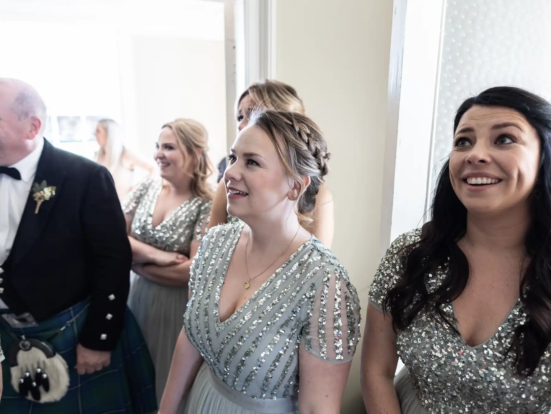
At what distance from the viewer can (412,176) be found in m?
1.56

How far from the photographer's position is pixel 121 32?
3.24 m

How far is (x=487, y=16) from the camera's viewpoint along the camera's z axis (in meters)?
1.50

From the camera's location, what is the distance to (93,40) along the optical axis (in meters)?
3.08

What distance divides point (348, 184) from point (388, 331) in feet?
2.96

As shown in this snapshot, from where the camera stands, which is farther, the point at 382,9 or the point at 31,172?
the point at 382,9

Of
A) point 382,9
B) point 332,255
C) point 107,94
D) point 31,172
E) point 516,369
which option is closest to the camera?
point 516,369

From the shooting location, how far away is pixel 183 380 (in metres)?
1.24

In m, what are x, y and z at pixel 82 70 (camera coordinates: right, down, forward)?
(-1.35, -0.95, 2.95)

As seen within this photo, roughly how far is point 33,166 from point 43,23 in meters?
1.87

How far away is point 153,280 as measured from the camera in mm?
1790

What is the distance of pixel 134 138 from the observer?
3514mm

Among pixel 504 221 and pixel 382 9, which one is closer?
pixel 504 221

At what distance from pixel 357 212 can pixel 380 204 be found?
0.11 m

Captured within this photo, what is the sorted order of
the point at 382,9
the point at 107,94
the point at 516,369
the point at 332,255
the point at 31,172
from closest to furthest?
the point at 516,369, the point at 332,255, the point at 31,172, the point at 382,9, the point at 107,94

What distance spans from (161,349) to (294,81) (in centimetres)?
131

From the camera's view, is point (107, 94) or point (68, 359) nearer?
point (68, 359)

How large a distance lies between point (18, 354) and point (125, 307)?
36cm

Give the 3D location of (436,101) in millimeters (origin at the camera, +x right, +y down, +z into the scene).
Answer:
(583, -382, 1515)

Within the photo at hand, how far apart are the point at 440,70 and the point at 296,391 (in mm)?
1177

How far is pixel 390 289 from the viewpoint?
1063 mm

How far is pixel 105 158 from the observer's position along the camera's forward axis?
8.24 ft

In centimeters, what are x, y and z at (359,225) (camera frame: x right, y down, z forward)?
(38, 8, 191)
